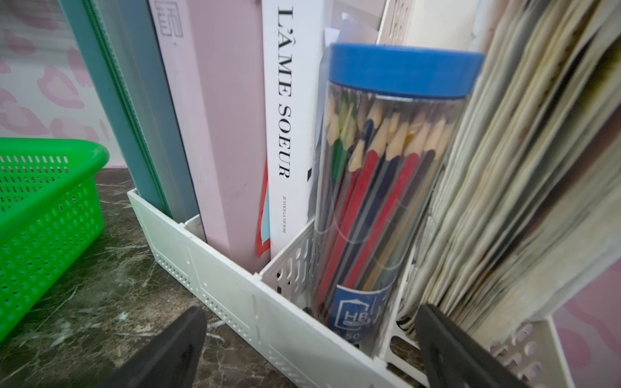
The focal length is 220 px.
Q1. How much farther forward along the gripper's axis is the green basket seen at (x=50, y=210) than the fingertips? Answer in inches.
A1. 4.1in

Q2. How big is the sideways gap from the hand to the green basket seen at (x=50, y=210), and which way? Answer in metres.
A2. 0.232m to the left

